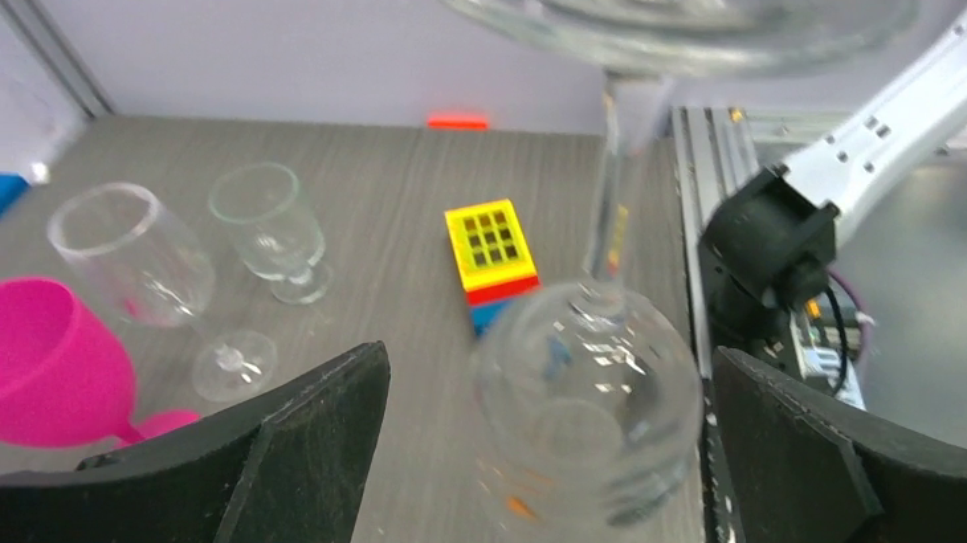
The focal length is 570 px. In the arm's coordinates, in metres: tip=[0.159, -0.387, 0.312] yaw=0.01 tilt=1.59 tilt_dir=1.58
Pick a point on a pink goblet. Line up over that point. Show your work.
Pink goblet: at (65, 370)
Where the gripper would land: (546, 359)
Error right in the image ≈ -0.267 m
Error up in the image ≈ 0.085 m
Image right, in the arm's axes = (cos(yaw), sin(yaw)) = (cos(0.01), sin(0.01)) = (1.000, 0.010)
Image up, in the arm's axes = (-sin(yaw), cos(yaw)) = (-0.010, 1.000)
Move = error right × image right + error up × image up = -0.267 × (1.000, 0.010) + 0.085 × (-0.010, 1.000) = (-0.268, 0.082) m
New position = tip + move = (0.159, -0.387) + (-0.268, 0.082) = (-0.109, -0.305) m
Distance to move = √((-0.268)² + 0.082²) = 0.280 m
Lined up before the move (within 0.02 m)? 0.280 ≥ 0.02, so no
